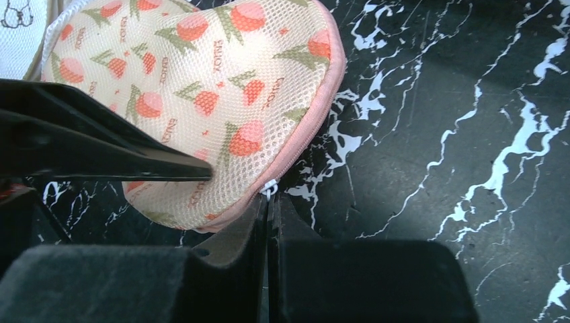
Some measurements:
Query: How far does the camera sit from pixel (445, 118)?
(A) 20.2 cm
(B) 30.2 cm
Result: (A)
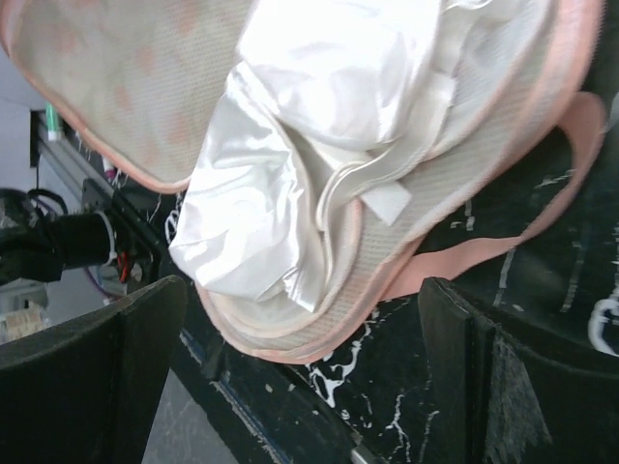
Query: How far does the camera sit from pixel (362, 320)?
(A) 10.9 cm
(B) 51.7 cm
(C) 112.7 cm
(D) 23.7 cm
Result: (D)
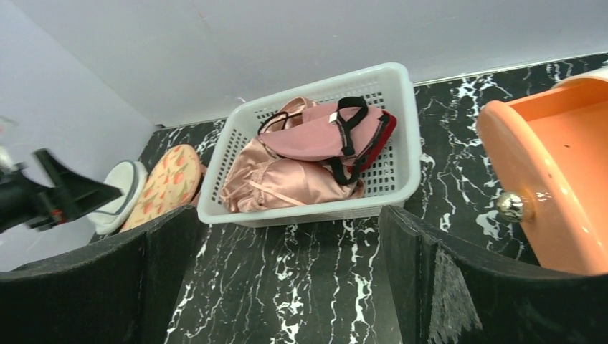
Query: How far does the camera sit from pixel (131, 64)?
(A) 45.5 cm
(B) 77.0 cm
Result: (B)
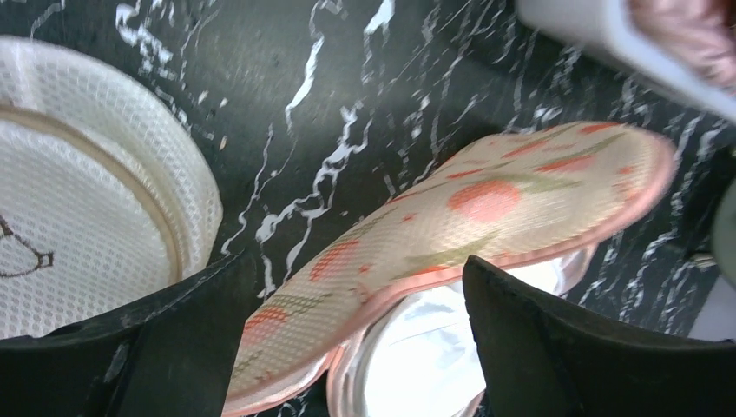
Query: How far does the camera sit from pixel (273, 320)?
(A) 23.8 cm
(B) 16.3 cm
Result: (B)
